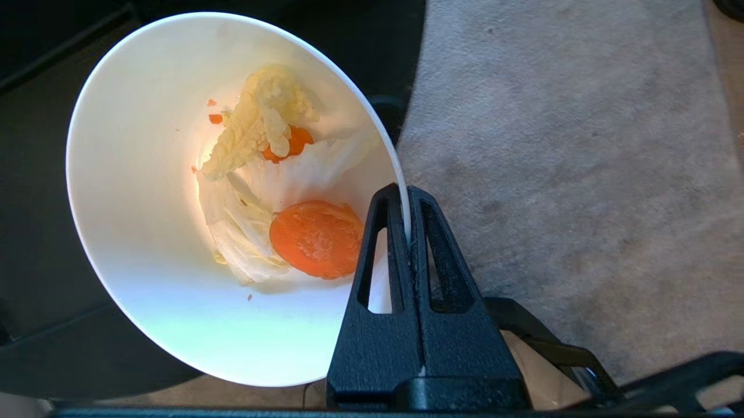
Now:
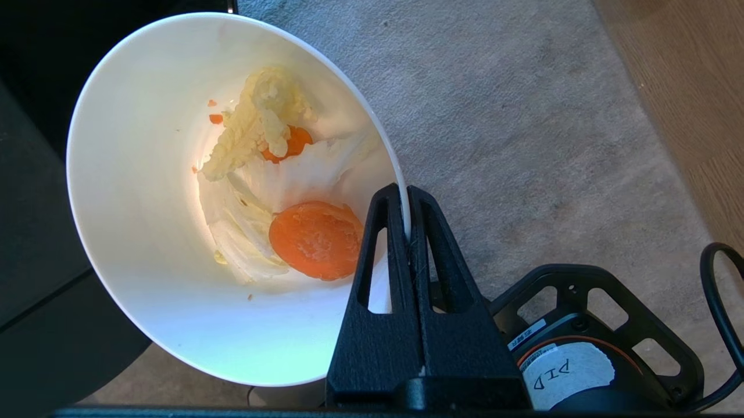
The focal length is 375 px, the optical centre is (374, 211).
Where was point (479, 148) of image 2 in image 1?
[561, 173]
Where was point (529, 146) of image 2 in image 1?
[612, 178]
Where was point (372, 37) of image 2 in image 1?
[474, 42]
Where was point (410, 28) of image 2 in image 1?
[515, 39]
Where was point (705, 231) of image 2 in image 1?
out of view
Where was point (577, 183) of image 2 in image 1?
[652, 222]
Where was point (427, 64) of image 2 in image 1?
[525, 79]
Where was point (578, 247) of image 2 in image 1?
[638, 283]
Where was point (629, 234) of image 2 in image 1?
[693, 279]
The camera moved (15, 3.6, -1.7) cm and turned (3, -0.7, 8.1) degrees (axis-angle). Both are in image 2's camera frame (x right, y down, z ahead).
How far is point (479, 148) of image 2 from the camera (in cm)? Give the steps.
Match in image 1: (561, 173)
Lens distortion: small
With the camera's turn undone = (561, 173) rotated by (-3, 0.7, -8.1) degrees = (560, 166)
Shift in x = 560 − 479 = 81 px
Pixels from centre = 560 − 374 = 186 px
Depth = (focal length × move right − pixels from centre × move ahead) / shift = (375 × 15 − 186 × (-1.7)) / 81 = (5625 − (-316.2)) / 81 = 5941.2 / 81 = 73.3 cm
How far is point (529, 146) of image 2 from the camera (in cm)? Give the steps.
Match in image 1: (612, 178)
Lens distortion: small
With the camera's turn undone = (612, 178) rotated by (-3, 0.7, -8.1) degrees = (611, 164)
Shift in x = 611 − 529 = 82 px
Pixels from centre = 611 − 374 = 237 px
Depth = (focal length × move right − pixels from centre × move ahead) / shift = (375 × 15 − 237 × (-1.7)) / 82 = (5625 − (-402.9)) / 82 = 6027.9 / 82 = 73.5 cm
